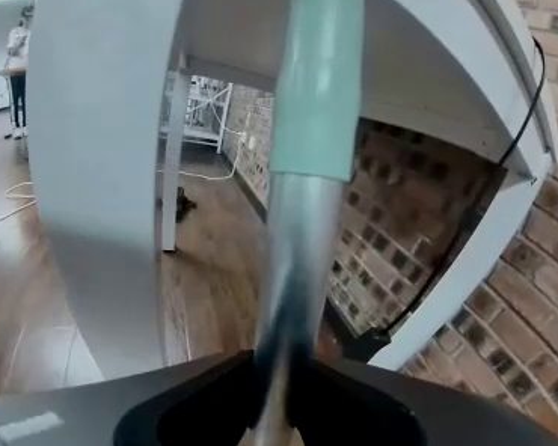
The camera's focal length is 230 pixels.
Compute the depth of the spot at [110, 161] in camera coordinates. I need it in centimeters. 7.0 centimeters.
Depth of the spot at [94, 192] from the viewer in centimeters? 7.2 centimeters.
Which would the camera see as farther away: the spot at [413, 291] or the spot at [156, 125]? The spot at [413, 291].
What's the depth to the spot at [70, 274] in centimeters? 8.2 centimeters.
